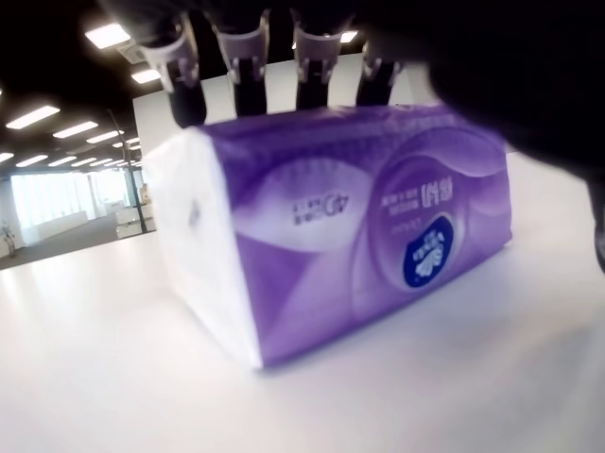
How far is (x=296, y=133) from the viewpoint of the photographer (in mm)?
93

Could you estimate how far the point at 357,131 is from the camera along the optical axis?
0.334ft

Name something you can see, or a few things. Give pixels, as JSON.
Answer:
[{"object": "pack", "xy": [359, 236]}]

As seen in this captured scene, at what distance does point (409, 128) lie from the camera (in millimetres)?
112

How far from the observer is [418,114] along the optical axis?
114 millimetres
